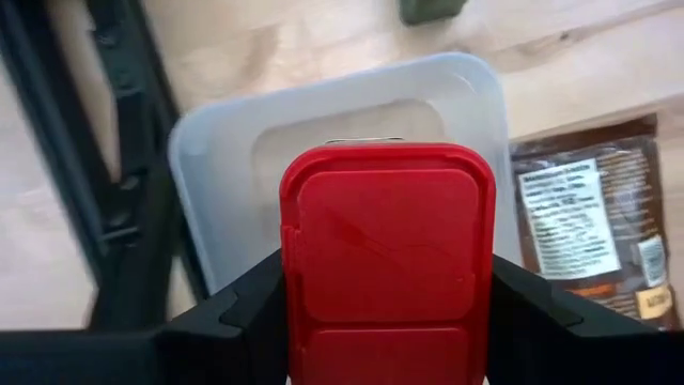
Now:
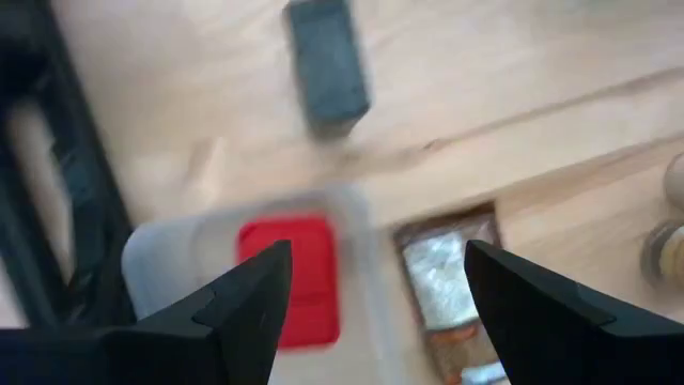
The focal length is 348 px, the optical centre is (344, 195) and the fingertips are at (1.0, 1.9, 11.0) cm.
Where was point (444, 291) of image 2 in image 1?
[570, 234]
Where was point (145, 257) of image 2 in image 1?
[199, 155]
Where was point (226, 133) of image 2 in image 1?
[295, 15]
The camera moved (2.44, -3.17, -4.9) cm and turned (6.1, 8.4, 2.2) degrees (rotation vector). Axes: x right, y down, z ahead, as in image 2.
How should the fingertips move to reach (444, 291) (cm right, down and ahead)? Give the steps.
Same point in image 1: (570, 234)
Lens distortion: small
With the camera's turn undone = (570, 234) rotated by (-6.1, -8.4, -2.2) degrees = (508, 260)
Parallax in x = 508 - 444 = 64 px
Pixels from centre = 508 - 344 = 164 px
Depth = (focal length * move right - pixels from centre * move ahead) / parallax = (348 * 2.44 - 164 * (-4.9)) / 64 = (849.12 - (-803.6)) / 64 = 1652.72 / 64 = 25.8 cm
Right of the camera = (x - centre x) * depth / focal length = (444 - 344) * 25.8 / 348 = 7.4 cm
Down from the camera = (y - centre y) * depth / focal length = (291 - 195) * 25.8 / 348 = 7.1 cm
Offset = (right, down, depth) - fingertips = (7.4, 7.1, 25.8) - (1.0, 1.9, 11.0) = (6.4, 5.2, 14.8) cm
Between the fingers? no
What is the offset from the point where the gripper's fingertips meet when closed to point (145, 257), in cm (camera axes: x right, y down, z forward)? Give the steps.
Same point in image 1: (199, 155)
Lens distortion: small
With the camera's turn undone = (199, 155) rotated by (-6.1, -8.4, -2.2) degrees = (135, 198)
Parallax in y = 198 - 257 = -59 px
Pixels from centre = 198 - 195 = 3 px
Depth = (focal length * move down - pixels from centre * move ahead) / parallax = (348 * (-3.17) - 3 * (-4.9)) / (-59) = (-1103.16 - (-14.7)) / (-59) = -1088.46 / (-59) = 18.4 cm
Right of the camera = (x - centre x) * depth / focal length = (145 - 344) * 18.4 / 348 = -10.5 cm
Down from the camera = (y - centre y) * depth / focal length = (257 - 195) * 18.4 / 348 = 3.3 cm
Offset = (right, down, depth) - fingertips = (-10.5, 3.3, 18.4) - (1.0, 1.9, 11.0) = (-11.5, 1.4, 7.4) cm
Between the fingers? no
